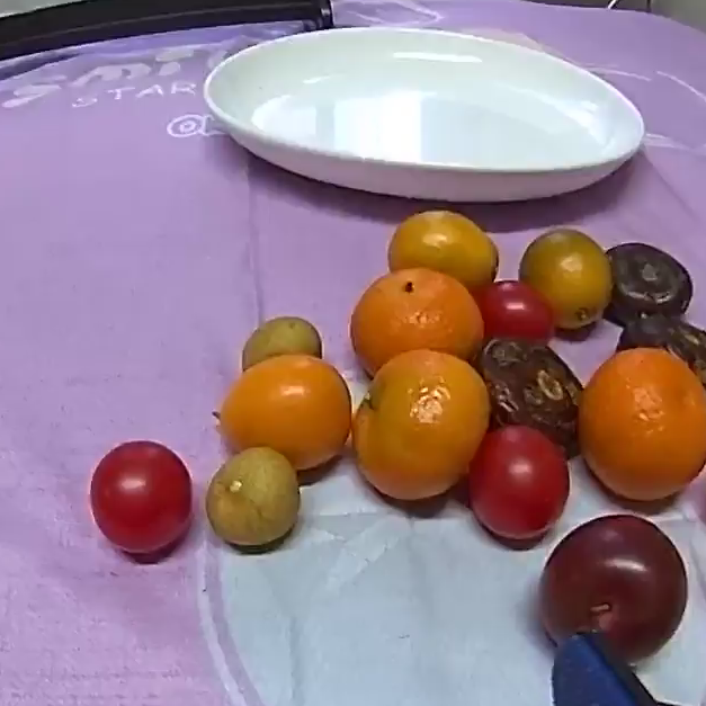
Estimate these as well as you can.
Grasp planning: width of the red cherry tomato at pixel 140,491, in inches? 1.1
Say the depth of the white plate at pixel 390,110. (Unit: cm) 39.4
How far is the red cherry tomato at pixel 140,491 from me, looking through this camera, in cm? 18.3
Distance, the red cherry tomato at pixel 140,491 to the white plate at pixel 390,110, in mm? 325
